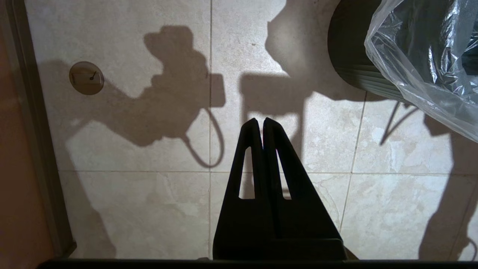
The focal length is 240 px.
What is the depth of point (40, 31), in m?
0.41
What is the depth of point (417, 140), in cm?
50.7
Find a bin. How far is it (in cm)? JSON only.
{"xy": [347, 56], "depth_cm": 37.5}
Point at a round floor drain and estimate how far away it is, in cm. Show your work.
Location: (87, 77)
Edges: (78, 62), (94, 94)
Span in the image = √((94 - 78)² + (94 - 62)²) = 36 px
Physical span ≈ 6.0 cm
Distance from the camera = focal length × physical span / span in the image = 240 × 6.0 / 36 = 40.0 cm
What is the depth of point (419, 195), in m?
0.55
